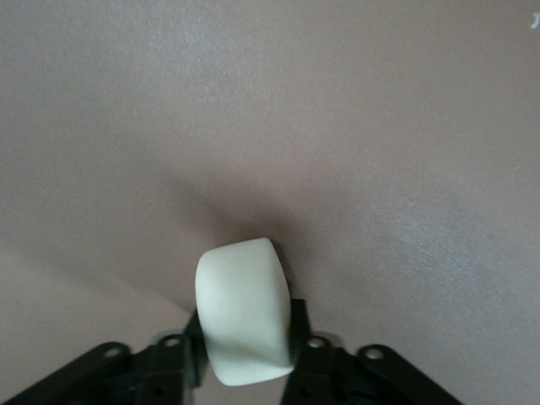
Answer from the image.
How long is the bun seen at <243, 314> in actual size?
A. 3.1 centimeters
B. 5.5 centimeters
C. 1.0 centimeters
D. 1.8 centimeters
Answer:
B
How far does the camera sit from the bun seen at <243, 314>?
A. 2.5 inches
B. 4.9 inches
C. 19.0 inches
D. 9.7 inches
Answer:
B
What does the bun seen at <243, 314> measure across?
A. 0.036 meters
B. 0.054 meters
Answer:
A
